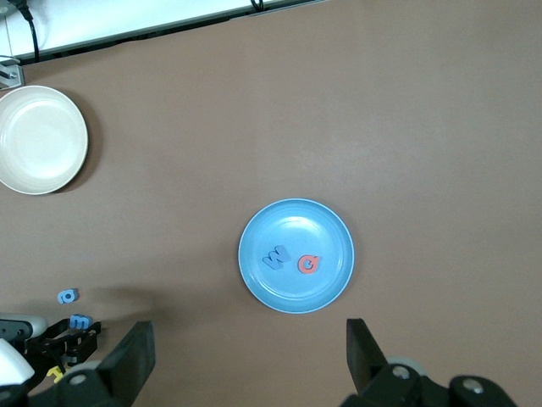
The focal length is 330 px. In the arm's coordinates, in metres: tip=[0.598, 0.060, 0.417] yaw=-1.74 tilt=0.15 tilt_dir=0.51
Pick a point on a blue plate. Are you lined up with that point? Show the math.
Blue plate: pixel (296, 246)
Spot straight below the gripper: (286, 237)
Error right in the image ≈ 0.019 m
Error up in the image ≈ -0.015 m
Image right, in the arm's axes = (cos(yaw), sin(yaw)) = (cos(-1.74), sin(-1.74)) = (-0.168, -0.986)
Image up, in the arm's axes = (-sin(yaw), cos(yaw)) = (0.986, -0.168)
Move = error right · image right + error up · image up = 0.019 · (-0.168, -0.986) + (-0.015) · (0.986, -0.168) = (-0.018, -0.016) m
Target = tip + move = (0.598, 0.060) + (-0.018, -0.016) = (0.580, 0.044) m
Distance to move = √((-0.018)² + (-0.016)²) = 0.024 m
Lined up (within 0.02 m)? 0.024 ≥ 0.02, so no
